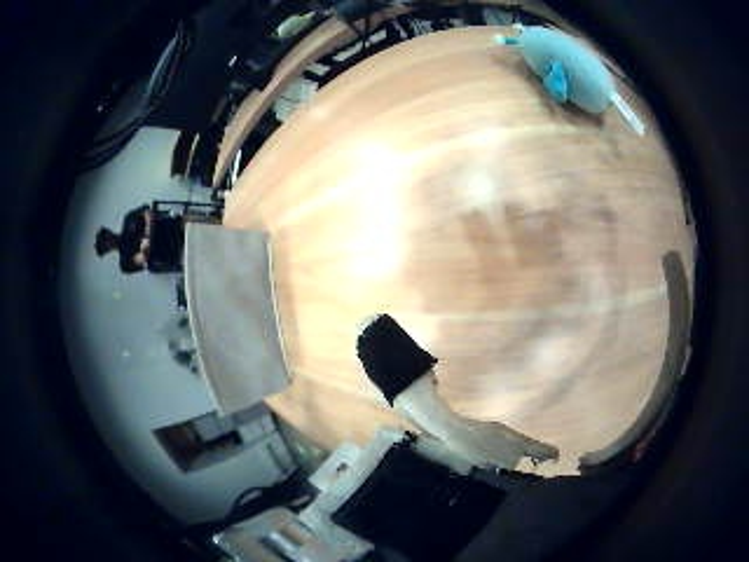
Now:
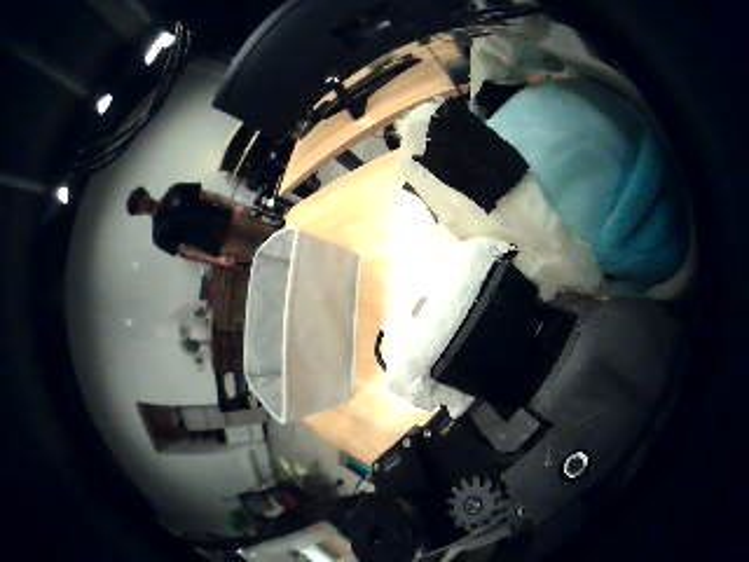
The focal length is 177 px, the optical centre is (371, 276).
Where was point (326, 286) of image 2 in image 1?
[229, 276]
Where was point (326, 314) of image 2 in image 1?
[236, 305]
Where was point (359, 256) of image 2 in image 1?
[269, 236]
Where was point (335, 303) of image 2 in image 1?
[245, 290]
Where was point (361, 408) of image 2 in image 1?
[304, 391]
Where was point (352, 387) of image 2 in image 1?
[288, 371]
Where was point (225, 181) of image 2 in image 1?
[179, 185]
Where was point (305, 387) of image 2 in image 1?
[232, 380]
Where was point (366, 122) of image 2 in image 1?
[267, 91]
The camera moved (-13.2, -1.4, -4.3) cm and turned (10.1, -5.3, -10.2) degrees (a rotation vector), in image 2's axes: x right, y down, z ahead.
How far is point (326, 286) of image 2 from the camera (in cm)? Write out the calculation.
Match in image 1: (229, 276)
Lens distortion: too large to triangulate
Depth by eye ~ 30.9 cm
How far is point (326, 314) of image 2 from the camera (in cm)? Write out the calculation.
Match in image 1: (236, 305)
Lens distortion: too large to triangulate
Depth by eye ~ 30.3 cm
